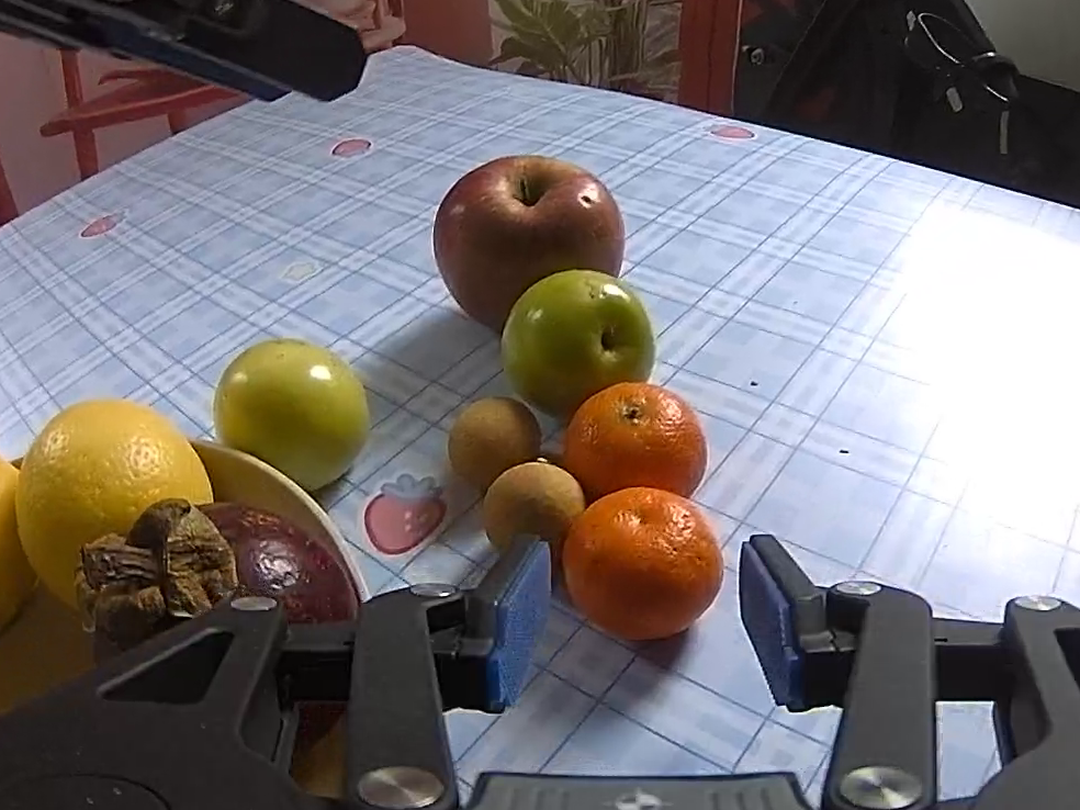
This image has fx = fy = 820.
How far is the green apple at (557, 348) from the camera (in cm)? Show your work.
Actual span ≈ 4.5 cm
Endpoints: (506, 376), (642, 303)
Apparent span = √((642 - 506)² + (376 - 303)²) = 154 px
Distance = focal length × actual span / apparent span = 820 × 4.5 / 154 = 24.0 cm
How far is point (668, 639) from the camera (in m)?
0.188
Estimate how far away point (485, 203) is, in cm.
26.4
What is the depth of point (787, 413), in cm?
25.4
